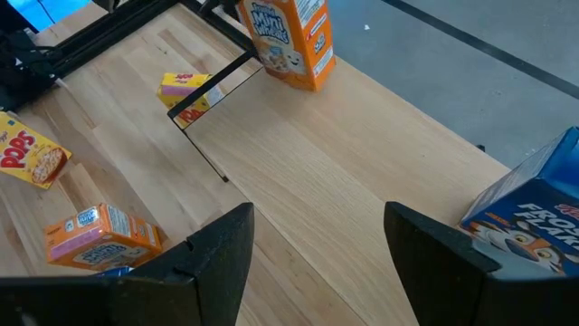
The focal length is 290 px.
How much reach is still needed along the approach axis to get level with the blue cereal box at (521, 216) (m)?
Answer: 0.060 metres
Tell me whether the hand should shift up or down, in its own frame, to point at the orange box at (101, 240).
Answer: down
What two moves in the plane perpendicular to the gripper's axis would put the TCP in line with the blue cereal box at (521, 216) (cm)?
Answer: right: 12.8 centimetres / down: 3.8 centimetres
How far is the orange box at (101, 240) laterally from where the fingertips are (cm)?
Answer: left: 22.9 centimetres
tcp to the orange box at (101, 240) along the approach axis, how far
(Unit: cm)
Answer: 18.0 centimetres
